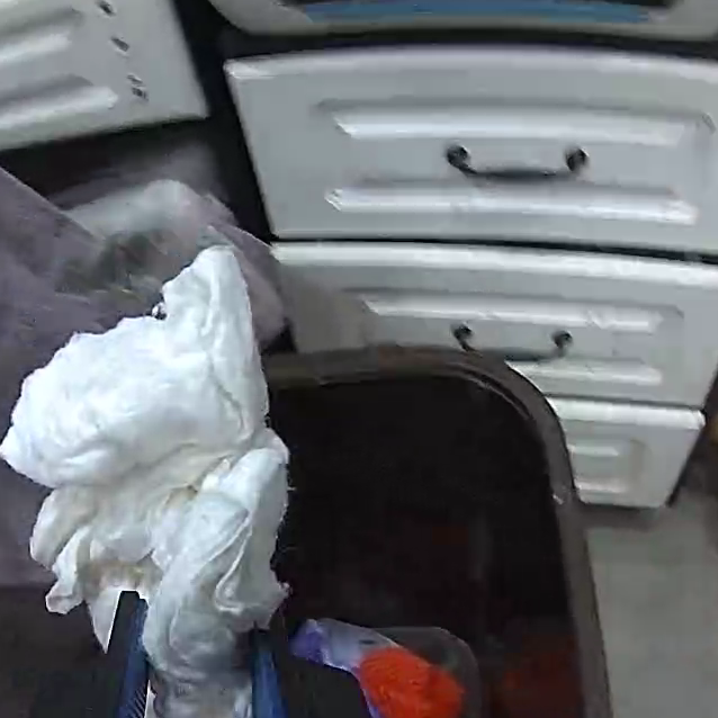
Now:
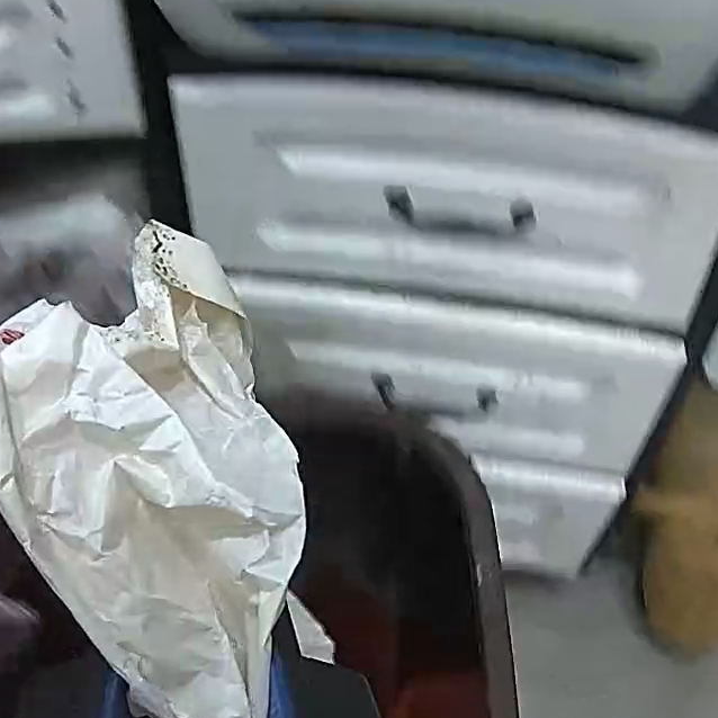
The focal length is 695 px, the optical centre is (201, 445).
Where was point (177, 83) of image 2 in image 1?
[233, 66]
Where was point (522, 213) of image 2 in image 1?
[574, 157]
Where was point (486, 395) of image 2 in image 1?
[561, 336]
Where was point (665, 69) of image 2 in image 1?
[690, 5]
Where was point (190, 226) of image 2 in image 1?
[260, 201]
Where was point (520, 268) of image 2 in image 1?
[579, 210]
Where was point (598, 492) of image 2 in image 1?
[677, 424]
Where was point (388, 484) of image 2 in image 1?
[471, 424]
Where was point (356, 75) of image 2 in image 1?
[400, 41]
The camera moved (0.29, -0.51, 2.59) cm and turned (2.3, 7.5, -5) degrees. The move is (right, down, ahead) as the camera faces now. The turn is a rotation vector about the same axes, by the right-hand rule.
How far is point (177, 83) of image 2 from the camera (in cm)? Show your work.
Match in image 1: (233, 66)
Lens distortion: too large to triangulate
Estimated depth ≈ 45.5 cm
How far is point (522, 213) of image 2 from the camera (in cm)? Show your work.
Match in image 1: (574, 157)
Lens distortion: too large to triangulate
Estimated depth ≈ 44.8 cm
